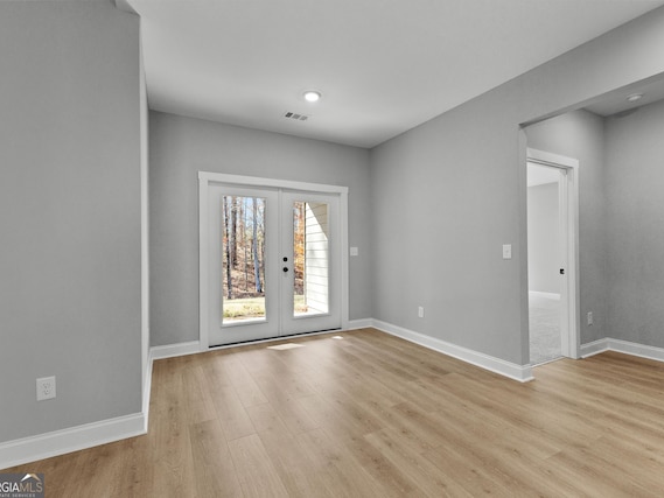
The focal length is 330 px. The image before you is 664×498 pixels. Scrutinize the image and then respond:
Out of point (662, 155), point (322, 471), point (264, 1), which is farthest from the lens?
point (662, 155)

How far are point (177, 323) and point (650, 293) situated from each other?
5.37 metres

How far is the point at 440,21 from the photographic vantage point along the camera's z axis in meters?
2.28

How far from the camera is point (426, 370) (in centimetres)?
328

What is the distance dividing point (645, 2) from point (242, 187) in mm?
3967

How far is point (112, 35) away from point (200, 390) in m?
2.73

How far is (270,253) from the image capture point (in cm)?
441

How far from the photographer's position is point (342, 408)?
2.51 metres

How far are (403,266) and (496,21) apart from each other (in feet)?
9.63

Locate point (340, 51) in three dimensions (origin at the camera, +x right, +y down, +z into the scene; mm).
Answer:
(70, -1590, 2650)

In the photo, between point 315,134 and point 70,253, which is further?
point 315,134

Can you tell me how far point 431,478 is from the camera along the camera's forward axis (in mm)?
1714

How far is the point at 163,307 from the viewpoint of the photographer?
3810mm

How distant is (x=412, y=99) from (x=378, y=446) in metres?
3.23

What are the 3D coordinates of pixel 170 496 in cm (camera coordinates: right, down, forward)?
(-79, 122, 165)

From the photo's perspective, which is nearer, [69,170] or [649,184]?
[69,170]

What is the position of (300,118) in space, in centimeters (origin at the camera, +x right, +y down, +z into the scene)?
(-38, -158, 400)

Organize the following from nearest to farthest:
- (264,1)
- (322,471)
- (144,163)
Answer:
1. (322,471)
2. (264,1)
3. (144,163)

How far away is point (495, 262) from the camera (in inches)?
127

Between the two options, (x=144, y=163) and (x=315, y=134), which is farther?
(x=315, y=134)

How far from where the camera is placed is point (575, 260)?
3.58m

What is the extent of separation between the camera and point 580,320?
143 inches

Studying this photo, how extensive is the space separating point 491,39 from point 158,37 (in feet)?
8.26
